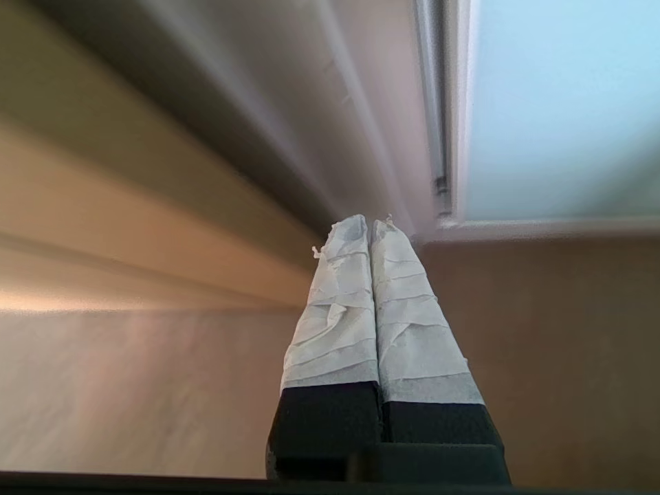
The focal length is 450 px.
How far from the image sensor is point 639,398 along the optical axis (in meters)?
0.713

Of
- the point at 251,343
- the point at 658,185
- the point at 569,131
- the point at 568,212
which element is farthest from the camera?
the point at 251,343

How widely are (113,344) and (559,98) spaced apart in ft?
3.049

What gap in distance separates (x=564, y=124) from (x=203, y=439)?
79.4 centimetres

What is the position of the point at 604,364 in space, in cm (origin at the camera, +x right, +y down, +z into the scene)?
(44.5, 19.0, 73.5)

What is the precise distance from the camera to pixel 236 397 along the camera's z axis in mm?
855

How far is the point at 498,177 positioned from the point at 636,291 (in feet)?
1.226

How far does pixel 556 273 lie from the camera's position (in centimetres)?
78.2

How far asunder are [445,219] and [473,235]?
0.090 metres

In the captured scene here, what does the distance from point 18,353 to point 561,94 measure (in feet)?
3.824

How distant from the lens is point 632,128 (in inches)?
17.46

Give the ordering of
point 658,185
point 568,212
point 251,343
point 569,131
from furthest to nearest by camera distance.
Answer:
point 251,343
point 568,212
point 658,185
point 569,131

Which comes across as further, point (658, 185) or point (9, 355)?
point (9, 355)

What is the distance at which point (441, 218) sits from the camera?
0.737 metres

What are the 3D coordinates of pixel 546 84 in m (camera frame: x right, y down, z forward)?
(0.179, -0.135, 0.378)

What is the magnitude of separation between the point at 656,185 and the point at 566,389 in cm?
34.9

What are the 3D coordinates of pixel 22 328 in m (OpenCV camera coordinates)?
(-0.719, 0.190, 1.025)

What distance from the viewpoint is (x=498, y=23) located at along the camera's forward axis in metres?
0.310

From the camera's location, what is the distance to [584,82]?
0.372 m

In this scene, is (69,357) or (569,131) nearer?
(569,131)

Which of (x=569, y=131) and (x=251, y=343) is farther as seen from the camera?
(x=251, y=343)

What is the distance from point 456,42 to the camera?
12.98 inches

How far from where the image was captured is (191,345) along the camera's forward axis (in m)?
0.902
